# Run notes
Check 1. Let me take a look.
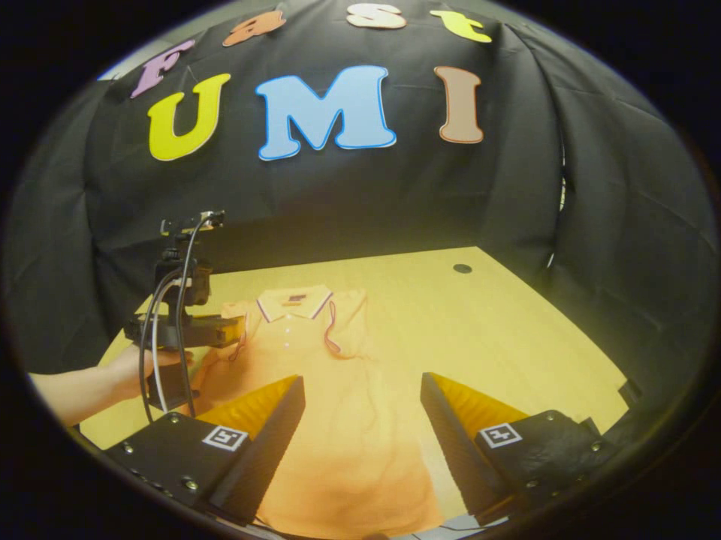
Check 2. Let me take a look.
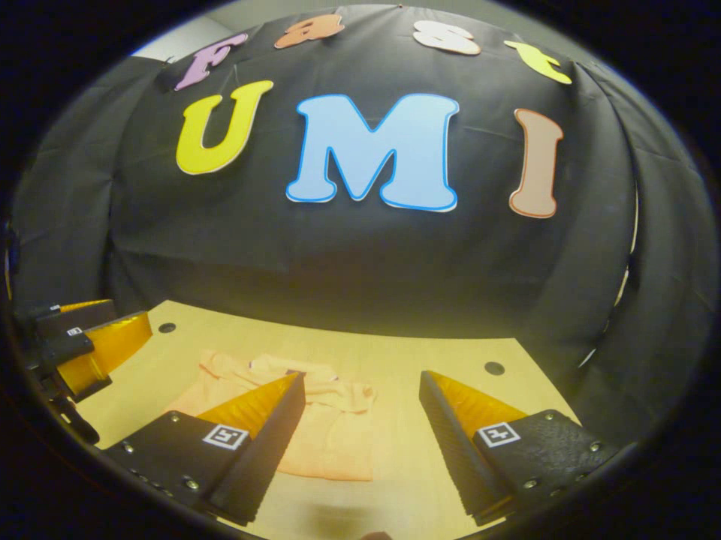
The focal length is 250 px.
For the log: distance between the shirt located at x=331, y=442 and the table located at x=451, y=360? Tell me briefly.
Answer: The distance is about 35.1 centimetres.
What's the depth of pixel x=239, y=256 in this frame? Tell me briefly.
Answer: I'd estimate 53.4 centimetres.
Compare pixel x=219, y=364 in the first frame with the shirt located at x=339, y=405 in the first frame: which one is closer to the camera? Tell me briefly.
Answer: The shirt located at x=339, y=405 in the first frame is nearer the lens.
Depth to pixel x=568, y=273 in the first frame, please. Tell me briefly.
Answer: Roughly 56.4 centimetres from the viewpoint.
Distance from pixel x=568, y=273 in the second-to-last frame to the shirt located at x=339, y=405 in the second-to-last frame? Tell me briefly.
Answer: About 79.1 centimetres, straight-line.
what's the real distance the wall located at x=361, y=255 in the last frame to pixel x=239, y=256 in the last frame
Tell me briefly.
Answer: Just about 29.8 centimetres.
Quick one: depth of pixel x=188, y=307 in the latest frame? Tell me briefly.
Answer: Around 60.7 centimetres.
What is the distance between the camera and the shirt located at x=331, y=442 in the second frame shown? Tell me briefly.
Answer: Roughly 26.9 centimetres from the viewpoint.
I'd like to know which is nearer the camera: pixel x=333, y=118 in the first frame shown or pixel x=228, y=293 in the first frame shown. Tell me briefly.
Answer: That's pixel x=333, y=118 in the first frame shown.
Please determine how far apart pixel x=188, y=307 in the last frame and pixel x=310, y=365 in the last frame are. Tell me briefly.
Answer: Looks like 47.4 centimetres.
